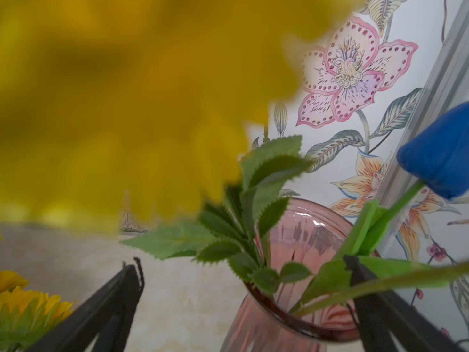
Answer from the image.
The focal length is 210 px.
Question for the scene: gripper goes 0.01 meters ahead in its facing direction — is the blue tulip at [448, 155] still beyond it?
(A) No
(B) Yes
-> (B) Yes
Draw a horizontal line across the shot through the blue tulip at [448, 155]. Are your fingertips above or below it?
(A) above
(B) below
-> (B) below
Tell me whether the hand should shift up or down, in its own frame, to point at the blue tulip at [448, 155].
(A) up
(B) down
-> (A) up
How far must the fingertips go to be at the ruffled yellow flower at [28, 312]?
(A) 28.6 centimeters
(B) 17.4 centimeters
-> (A) 28.6 centimeters
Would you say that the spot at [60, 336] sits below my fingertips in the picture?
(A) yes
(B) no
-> (A) yes
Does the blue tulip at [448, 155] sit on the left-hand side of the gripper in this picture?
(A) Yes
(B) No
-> (B) No
